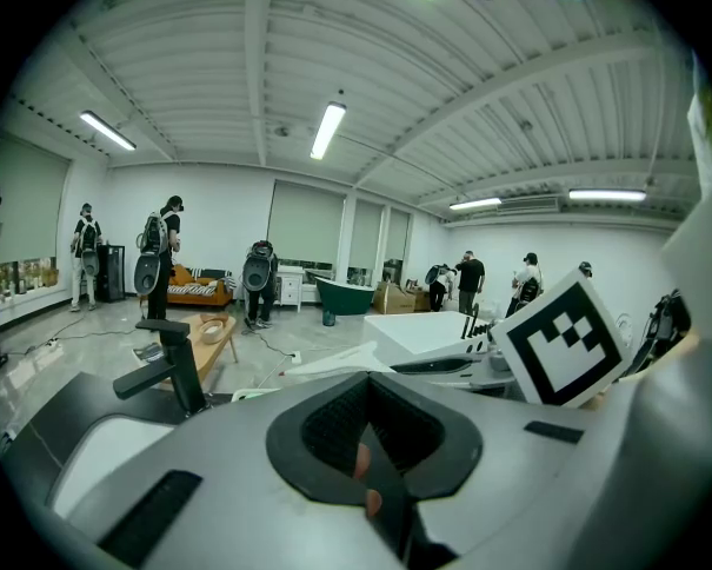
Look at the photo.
Q: The surface at [416, 148] — depth?
A: approximately 7.1ft
Q: The surface at [326, 269] — depth?
A: approximately 12.9ft
Q: The surface at [261, 329] — depth?
A: approximately 7.3ft
Q: The surface at [334, 171] — depth?
A: approximately 10.5ft
Q: The surface at [412, 198] — depth?
A: approximately 12.9ft
